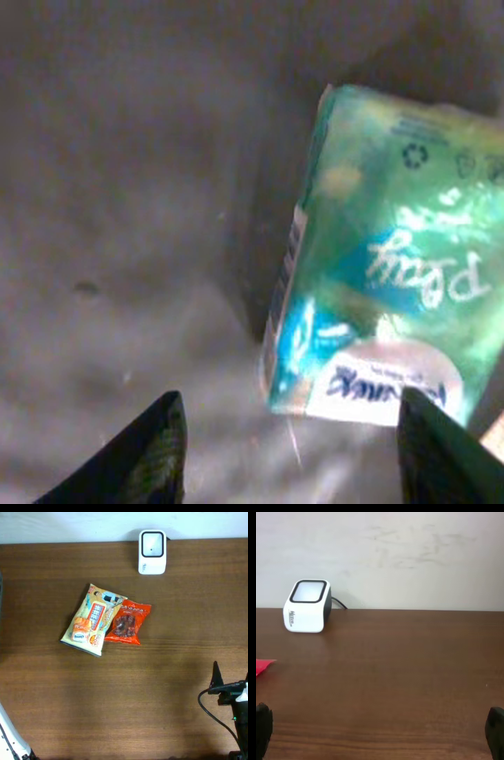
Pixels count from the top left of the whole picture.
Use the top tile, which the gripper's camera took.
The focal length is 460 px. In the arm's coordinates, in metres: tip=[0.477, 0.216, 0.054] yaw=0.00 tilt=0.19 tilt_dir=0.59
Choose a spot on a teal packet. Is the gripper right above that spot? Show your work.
Teal packet: at (415, 280)
Going straight down, the gripper lands at: (286, 398)
Gap right in the picture ≈ 0.026 m
Gap up in the picture ≈ 0.028 m
Picture right, in the arm's axes = (cos(yaw), sin(yaw)) = (cos(0.00), sin(0.00)) = (1.000, 0.000)
Picture up, in the arm's axes = (-sin(yaw), cos(yaw)) = (0.000, 1.000)
Move = gap right × picture right + gap up × picture up = 0.026 × (1.000, 0.000) + 0.028 × (0.000, 1.000) = (0.026, 0.028) m
Target = tip + move = (0.477, 0.216) + (0.026, 0.028) = (0.503, 0.244) m
Length of the move = √(0.026² + 0.028²) = 0.038 m
Lined up (within 0.02 m)? 0.038 ≥ 0.02, so no
